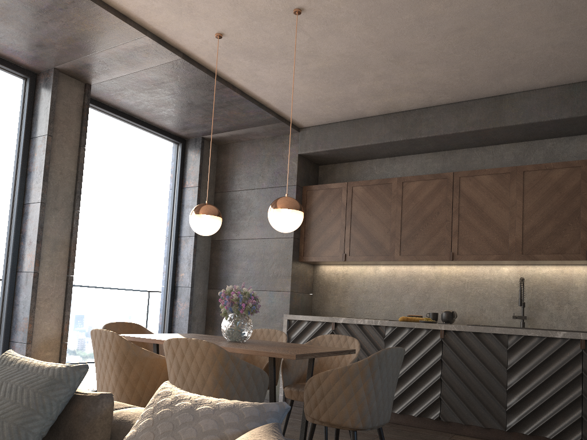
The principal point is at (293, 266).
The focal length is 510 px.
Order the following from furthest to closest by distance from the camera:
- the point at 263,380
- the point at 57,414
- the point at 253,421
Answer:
the point at 263,380, the point at 57,414, the point at 253,421

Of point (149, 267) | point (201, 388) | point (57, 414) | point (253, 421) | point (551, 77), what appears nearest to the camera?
point (253, 421)

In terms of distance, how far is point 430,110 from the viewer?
4.94 m

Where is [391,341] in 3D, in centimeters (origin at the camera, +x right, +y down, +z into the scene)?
(93, 72, 483)

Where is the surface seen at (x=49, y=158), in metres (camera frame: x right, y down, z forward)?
(-2.12, -0.93, 4.40)

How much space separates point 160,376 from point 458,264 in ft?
11.0

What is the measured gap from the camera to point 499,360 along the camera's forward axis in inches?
169

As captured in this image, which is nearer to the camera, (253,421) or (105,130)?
(253,421)

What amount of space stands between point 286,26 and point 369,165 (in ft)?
7.72

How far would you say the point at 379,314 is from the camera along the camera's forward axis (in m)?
5.51

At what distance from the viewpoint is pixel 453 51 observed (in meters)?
3.89

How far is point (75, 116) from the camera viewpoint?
4653 mm

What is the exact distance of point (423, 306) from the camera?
526cm

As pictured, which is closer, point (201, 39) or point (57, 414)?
point (57, 414)

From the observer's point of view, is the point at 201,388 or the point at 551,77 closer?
the point at 201,388

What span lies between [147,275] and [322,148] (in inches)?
95.5

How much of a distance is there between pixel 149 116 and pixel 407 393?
12.8 feet

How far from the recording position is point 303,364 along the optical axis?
3.86 m

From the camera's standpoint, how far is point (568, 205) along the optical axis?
4.34 metres

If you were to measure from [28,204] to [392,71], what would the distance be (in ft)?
11.0

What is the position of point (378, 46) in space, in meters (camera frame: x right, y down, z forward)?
(0.65, -1.69, 3.88)

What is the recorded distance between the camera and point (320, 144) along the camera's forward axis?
5.56m

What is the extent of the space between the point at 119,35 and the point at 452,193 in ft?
10.5
